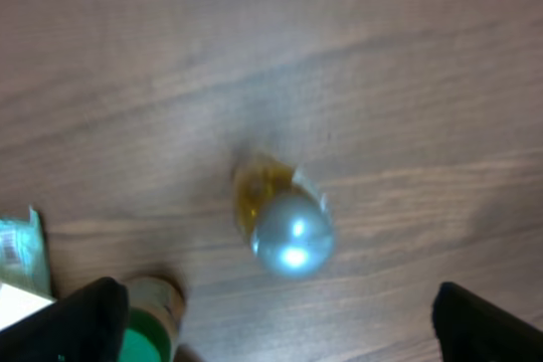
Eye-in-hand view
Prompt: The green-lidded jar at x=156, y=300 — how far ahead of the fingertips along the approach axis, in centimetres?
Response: 11.0 cm

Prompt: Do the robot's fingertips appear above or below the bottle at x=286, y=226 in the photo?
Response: below

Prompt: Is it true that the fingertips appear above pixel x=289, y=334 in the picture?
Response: yes

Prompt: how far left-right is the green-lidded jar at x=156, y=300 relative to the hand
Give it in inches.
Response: left by 3.5 in

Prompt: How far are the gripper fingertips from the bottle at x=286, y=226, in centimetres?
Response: 3.1 cm

